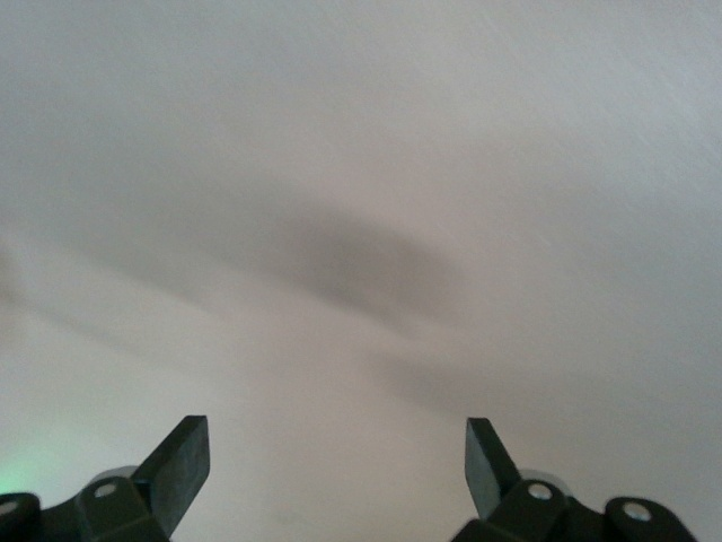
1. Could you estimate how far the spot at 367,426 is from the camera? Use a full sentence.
From the lens, the spot at 367,426 is about 25cm away.
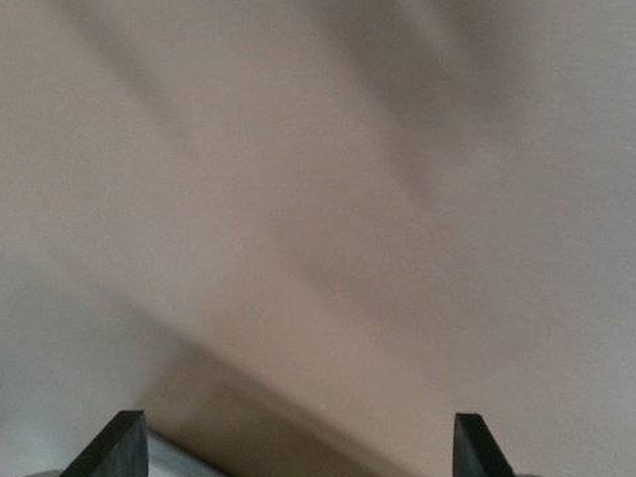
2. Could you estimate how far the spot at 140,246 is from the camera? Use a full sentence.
From the lens, the spot at 140,246 is about 28cm away.
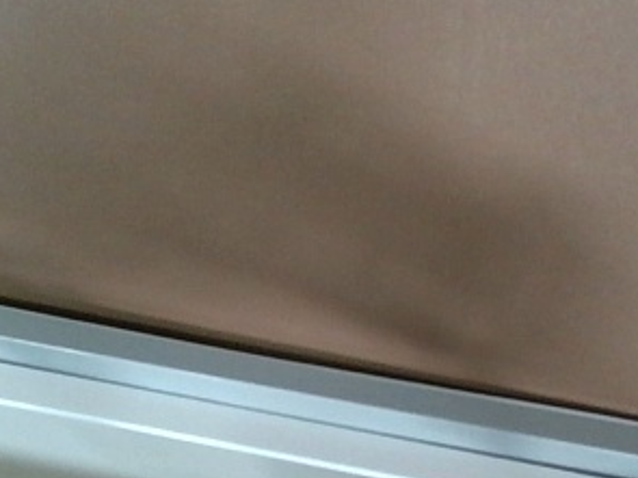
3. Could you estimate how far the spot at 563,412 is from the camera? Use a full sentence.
From the lens, the spot at 563,412 is about 19cm away.
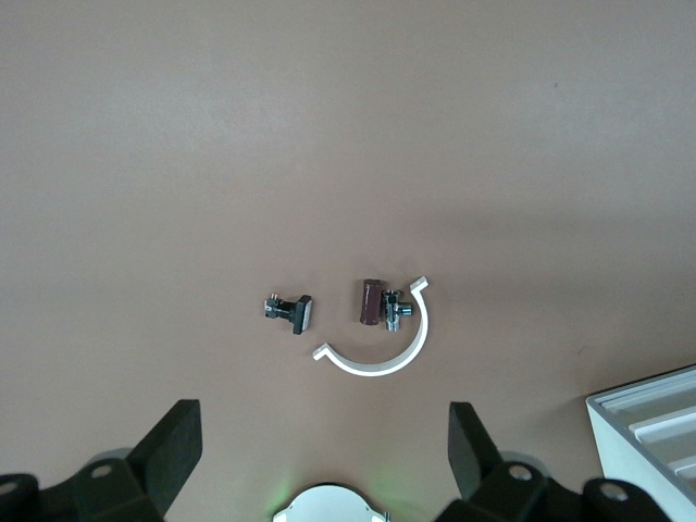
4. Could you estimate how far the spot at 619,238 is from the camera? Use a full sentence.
From the lens, the spot at 619,238 is about 59cm away.
